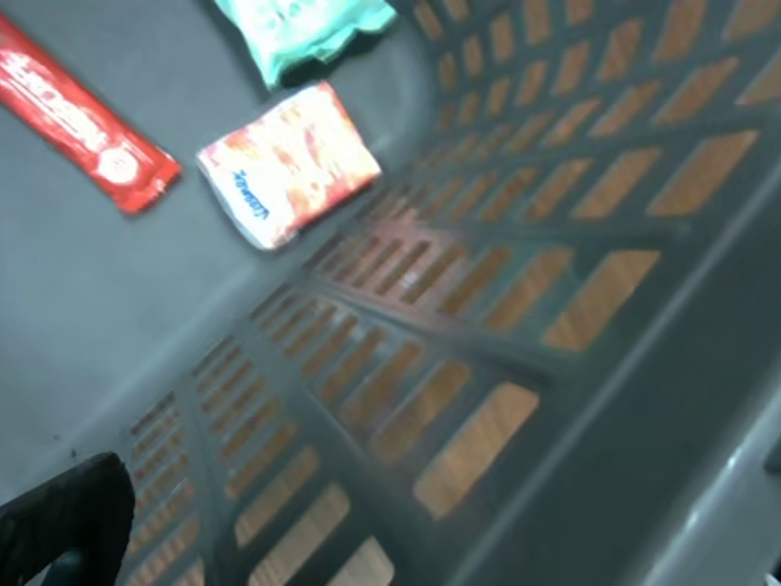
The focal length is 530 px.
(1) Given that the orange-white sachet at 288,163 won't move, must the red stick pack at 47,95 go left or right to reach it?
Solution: right
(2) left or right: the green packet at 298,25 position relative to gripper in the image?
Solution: left
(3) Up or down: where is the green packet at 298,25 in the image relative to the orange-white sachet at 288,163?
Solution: up
